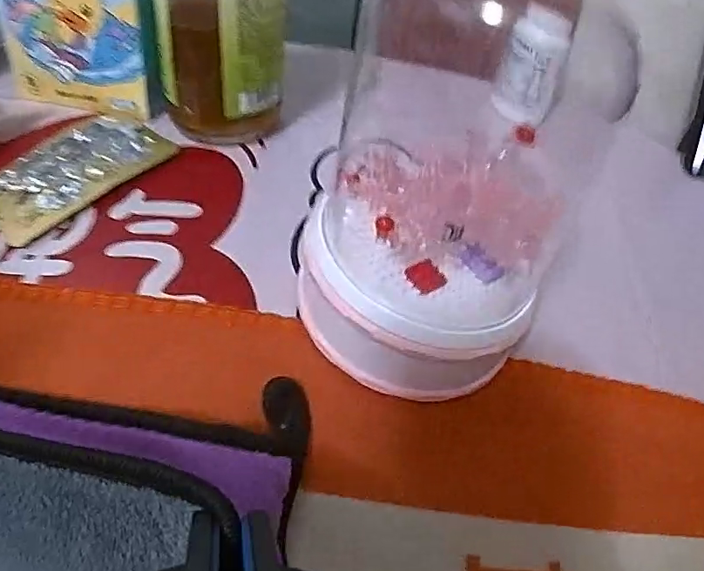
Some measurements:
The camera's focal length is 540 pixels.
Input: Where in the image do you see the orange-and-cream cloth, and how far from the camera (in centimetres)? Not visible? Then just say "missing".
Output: x=619, y=450, 23.1 cm
